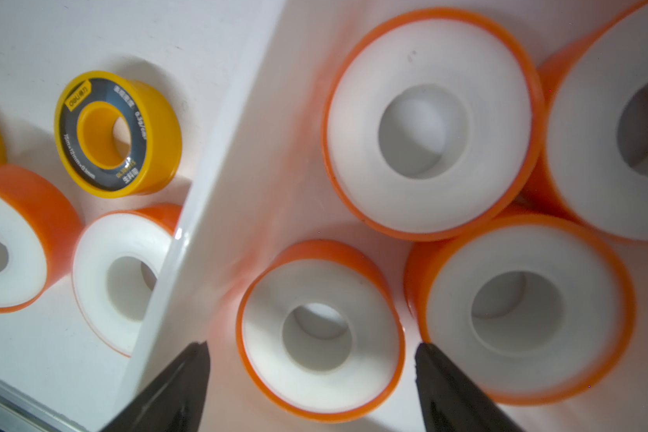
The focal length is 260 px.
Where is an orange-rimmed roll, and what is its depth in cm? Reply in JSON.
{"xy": [320, 340], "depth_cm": 13.2}
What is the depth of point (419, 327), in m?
0.102
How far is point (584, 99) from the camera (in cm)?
8.1
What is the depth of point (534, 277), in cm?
10.6
